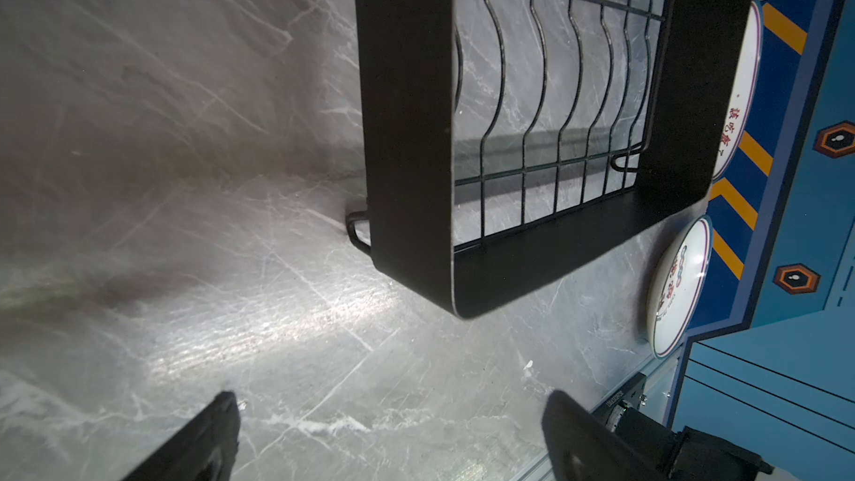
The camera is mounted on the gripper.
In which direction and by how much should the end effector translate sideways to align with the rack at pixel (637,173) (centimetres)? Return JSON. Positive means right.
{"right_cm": 22.0}
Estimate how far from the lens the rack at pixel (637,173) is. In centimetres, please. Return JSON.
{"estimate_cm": 28.4}
